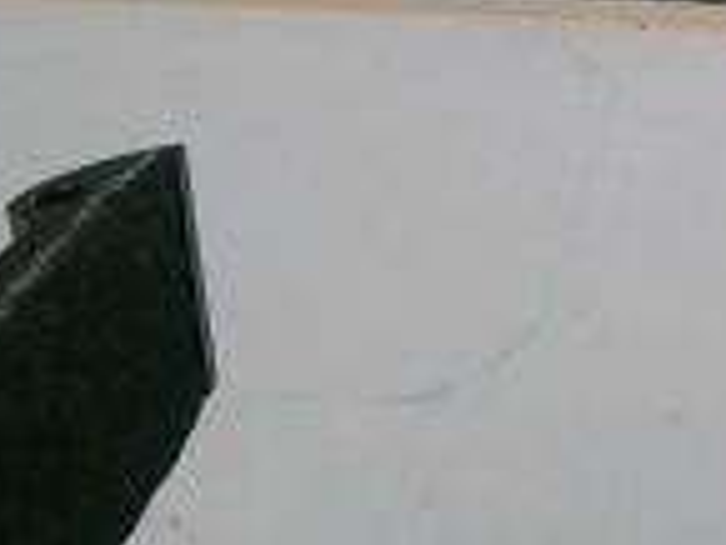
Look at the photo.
need distance the spot at pixel (708, 302) to the spot at pixel (192, 452)
I need it in cm. Reply in plain English. -> It's about 12.1cm.
I'd like to know how much farther the spot at pixel (212, 207) is than the spot at pixel (192, 452) from where the camera is. I need it in cm. Reply in plain English. -> Approximately 8.5cm.
Now find how far the spot at pixel (573, 212) is from the spot at pixel (563, 302). I need it in cm. Reply in plain English. -> That's roughly 4.2cm.
